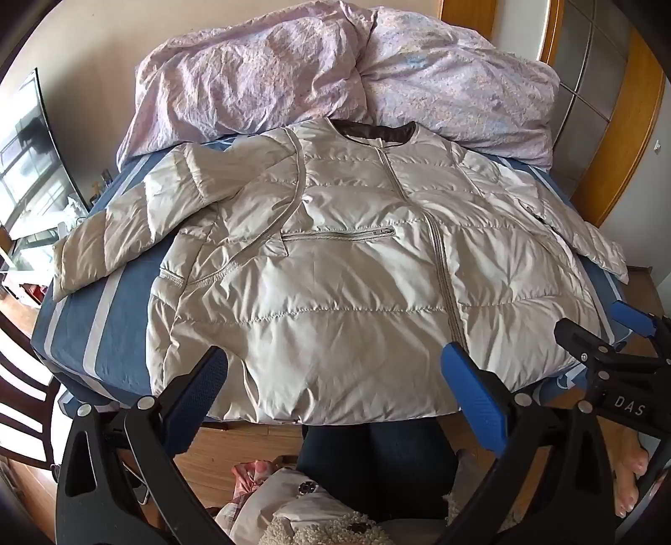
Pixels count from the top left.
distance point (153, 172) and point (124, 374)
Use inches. Around 12.5 in, point to point.
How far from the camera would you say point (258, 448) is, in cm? About 72.8 cm from the camera.
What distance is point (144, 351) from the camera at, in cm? Around 21.7 cm.
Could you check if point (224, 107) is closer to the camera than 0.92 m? Yep.
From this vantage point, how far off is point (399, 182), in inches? That's 14.9 in.
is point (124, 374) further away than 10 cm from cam Yep.
